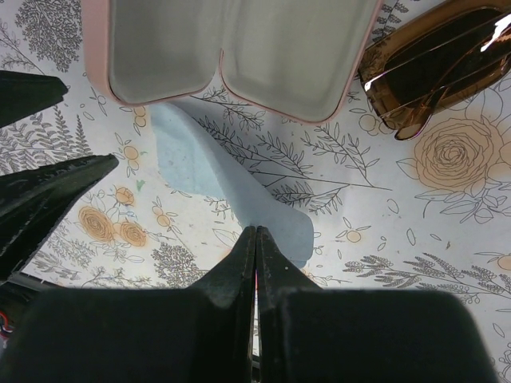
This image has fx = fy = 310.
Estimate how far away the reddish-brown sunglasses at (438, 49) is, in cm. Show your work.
Actual span ≈ 4.4 cm
Edge pixels: (417, 17), (470, 96)
Span in pixels = sqrt((470 - 417)^2 + (96 - 17)^2) = 95 px
Distance = focal length * actual span / span in pixels = 310 * 4.4 / 95 = 14.4 cm
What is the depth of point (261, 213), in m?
0.154
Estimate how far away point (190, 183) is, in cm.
23.2
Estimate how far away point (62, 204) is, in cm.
16.0
